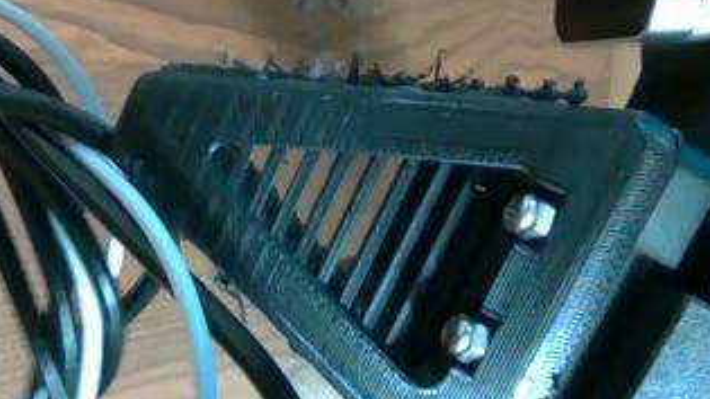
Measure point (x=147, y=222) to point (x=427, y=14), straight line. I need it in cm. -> 46.3 centimeters
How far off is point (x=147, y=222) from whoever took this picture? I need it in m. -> 0.107 meters
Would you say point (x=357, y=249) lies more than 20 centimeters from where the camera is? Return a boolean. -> false
